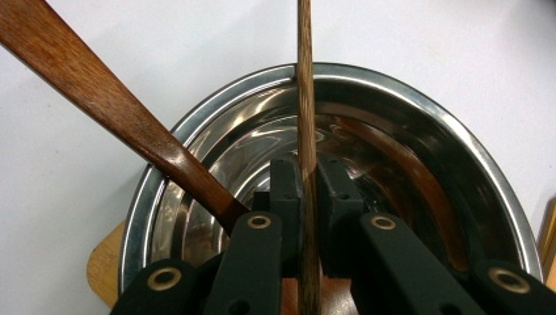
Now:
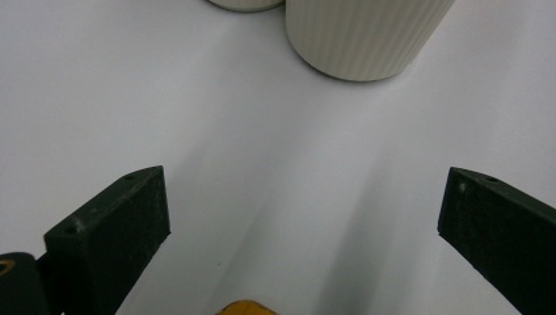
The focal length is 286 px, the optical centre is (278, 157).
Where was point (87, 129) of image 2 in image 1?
[433, 49]
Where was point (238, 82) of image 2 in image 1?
[532, 46]
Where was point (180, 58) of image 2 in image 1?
[487, 16]
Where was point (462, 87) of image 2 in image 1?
out of view
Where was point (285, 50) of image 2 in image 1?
out of view
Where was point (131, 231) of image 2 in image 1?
on the gripper
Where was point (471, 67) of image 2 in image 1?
out of view
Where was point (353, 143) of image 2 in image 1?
out of view
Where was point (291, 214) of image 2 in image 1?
out of view
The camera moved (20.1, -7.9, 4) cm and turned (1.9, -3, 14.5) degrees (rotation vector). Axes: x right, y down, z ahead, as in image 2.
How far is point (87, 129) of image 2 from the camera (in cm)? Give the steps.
Match in image 1: (433, 49)
Lens distortion: small
Corrected for the turn = (433, 49) rotated by (-1.9, 3, -14.5) degrees = (419, 19)
Parallax in x = 419 - 87 = 332 px
Pixels from centre = 419 - 278 = 141 px
Depth = (focal length * move right - pixels from centre * move ahead) / parallax = (286 * 20.1 - 141 * 4) / 332 = (5748.6 - 564) / 332 = 5184.6 / 332 = 15.6 cm
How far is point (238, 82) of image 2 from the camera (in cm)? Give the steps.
Match in image 1: (532, 46)
Lens distortion: small
Corrected for the turn = (532, 46) rotated by (-1.9, 3, -14.5) degrees = (519, -12)
Parallax in x = 519 - 238 = 281 px
Pixels from centre = 519 - 278 = 241 px
Depth = (focal length * move right - pixels from centre * move ahead) / parallax = (286 * 20.1 - 241 * 4) / 281 = (5748.6 - 964) / 281 = 4784.6 / 281 = 17.0 cm
